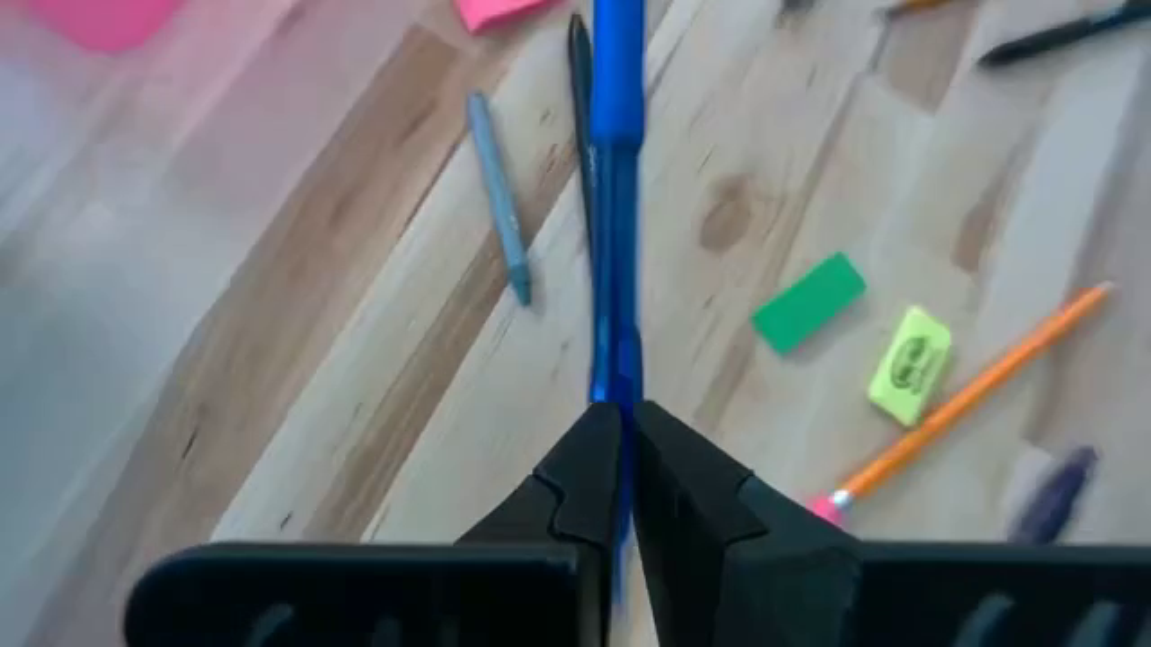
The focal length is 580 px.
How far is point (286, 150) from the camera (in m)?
0.223
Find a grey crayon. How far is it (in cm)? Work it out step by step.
Location: (500, 198)
Opposite edges: (475, 92), (526, 305)
Span in pixels = √((526 − 475)² + (305 − 92)²) = 219 px
Actual span ≈ 9.0 cm
Distance from the camera = focal length × actual span ÷ span in pixels = 580 × 9.0 ÷ 219 = 23.8 cm
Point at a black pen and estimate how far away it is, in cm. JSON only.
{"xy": [1033, 47], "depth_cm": 28.0}
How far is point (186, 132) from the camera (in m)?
0.218
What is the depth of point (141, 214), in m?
0.211
